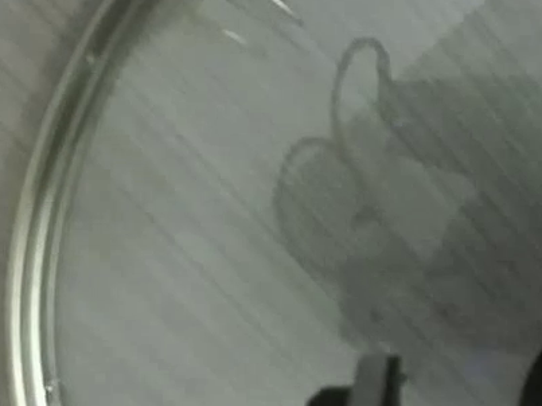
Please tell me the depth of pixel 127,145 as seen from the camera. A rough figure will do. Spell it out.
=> eight inches
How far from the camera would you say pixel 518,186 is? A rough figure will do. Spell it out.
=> eight inches
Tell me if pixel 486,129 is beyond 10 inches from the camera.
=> no
